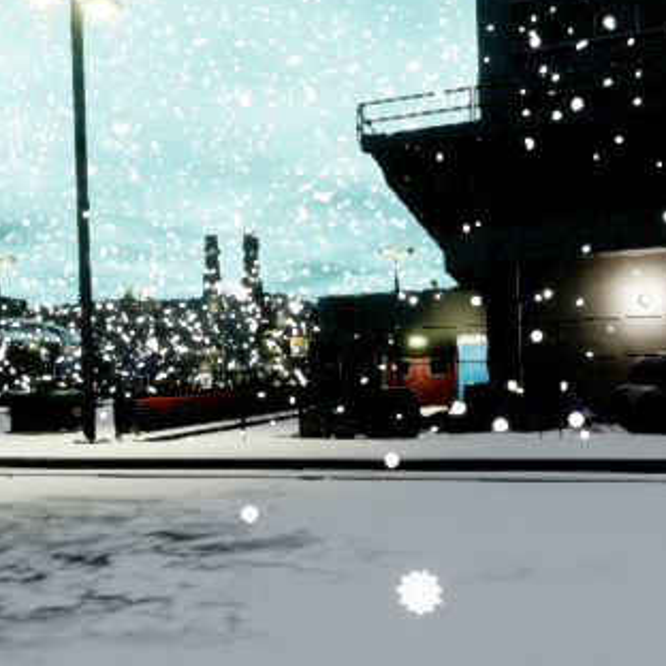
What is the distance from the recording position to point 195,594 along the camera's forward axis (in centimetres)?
459

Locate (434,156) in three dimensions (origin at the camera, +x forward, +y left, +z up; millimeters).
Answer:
(20861, -3051, 5187)

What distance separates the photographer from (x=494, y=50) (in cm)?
2118

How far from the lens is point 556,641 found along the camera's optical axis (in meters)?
3.58

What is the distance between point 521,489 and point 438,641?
16.9 ft

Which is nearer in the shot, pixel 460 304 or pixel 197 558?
pixel 197 558

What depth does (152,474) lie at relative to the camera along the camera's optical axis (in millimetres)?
10742

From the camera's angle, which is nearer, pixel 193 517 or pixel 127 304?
pixel 193 517

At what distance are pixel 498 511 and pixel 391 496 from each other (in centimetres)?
153

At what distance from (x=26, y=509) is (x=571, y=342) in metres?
16.2

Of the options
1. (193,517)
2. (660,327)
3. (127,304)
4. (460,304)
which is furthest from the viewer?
(127,304)

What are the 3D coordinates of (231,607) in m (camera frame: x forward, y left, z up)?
(4.30, 0.65, -1.79)

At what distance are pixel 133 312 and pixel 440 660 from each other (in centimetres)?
7392

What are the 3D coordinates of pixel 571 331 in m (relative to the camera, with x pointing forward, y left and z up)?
(20.20, -7.05, -0.04)

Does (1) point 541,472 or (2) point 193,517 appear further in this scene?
(1) point 541,472

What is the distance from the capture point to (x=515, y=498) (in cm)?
786

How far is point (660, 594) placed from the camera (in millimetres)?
4258

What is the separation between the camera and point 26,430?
17.7 metres

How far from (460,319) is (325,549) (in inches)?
952

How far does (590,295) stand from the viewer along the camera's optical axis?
66.0 ft

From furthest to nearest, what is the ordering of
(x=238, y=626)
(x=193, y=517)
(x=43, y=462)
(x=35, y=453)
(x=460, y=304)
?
(x=460, y=304), (x=35, y=453), (x=43, y=462), (x=193, y=517), (x=238, y=626)

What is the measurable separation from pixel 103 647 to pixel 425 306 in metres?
26.6

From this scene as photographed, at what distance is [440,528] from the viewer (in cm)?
641
